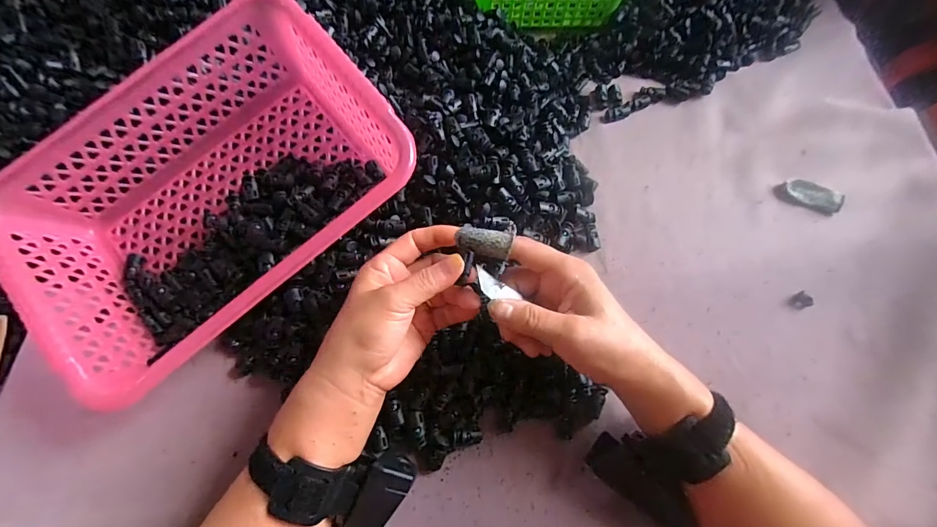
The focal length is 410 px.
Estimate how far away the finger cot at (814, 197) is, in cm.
42.9
